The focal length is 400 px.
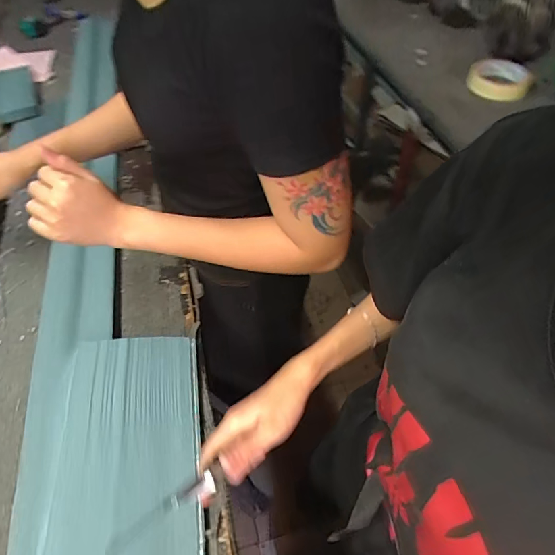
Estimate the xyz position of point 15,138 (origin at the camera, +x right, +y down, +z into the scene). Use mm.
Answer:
(-526, -280, 789)

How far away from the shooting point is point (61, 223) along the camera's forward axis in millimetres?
418

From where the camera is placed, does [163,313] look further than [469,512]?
Yes

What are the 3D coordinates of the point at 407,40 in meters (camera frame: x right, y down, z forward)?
(0.266, -0.486, 0.826)

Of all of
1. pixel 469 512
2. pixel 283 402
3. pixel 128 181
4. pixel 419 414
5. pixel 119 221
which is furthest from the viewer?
pixel 128 181

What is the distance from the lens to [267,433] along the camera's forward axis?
1.195 ft

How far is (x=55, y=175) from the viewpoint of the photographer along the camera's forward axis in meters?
0.419

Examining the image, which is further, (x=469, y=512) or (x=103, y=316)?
(x=103, y=316)

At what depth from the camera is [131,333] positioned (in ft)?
1.759

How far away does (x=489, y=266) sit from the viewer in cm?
24.7

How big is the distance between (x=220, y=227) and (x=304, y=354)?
0.180 m

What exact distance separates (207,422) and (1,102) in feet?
2.794

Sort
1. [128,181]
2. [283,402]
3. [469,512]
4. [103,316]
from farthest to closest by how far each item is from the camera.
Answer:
1. [128,181]
2. [103,316]
3. [283,402]
4. [469,512]

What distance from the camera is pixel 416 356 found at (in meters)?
0.274

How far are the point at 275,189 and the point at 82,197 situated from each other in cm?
20.7

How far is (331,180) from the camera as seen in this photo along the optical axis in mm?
389

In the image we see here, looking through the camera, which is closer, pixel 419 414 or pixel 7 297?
pixel 419 414

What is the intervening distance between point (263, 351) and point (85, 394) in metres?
0.461

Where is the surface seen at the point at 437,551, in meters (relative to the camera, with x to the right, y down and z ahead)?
(0.096, 0.166, 0.248)

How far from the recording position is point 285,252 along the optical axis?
1.532ft

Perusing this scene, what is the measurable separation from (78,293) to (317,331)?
1.141m

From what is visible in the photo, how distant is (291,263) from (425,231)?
7.10 inches

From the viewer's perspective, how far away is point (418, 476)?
0.264 metres
